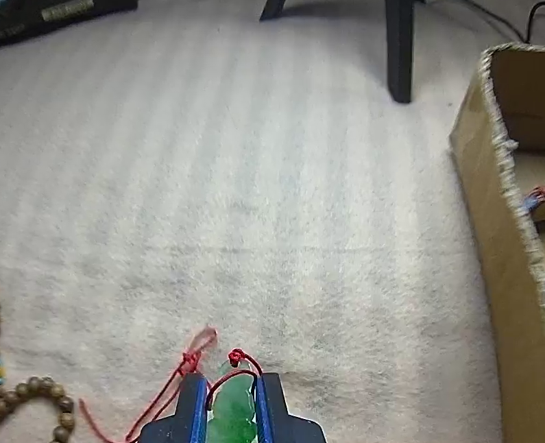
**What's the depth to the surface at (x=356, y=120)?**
22.0 centimeters

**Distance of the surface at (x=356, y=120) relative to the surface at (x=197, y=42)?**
12.6 centimeters

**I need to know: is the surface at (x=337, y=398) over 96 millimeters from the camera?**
Yes

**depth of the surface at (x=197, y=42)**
26.9 centimeters

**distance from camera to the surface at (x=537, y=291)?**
10.1 centimeters

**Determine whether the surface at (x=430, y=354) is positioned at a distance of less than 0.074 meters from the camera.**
No

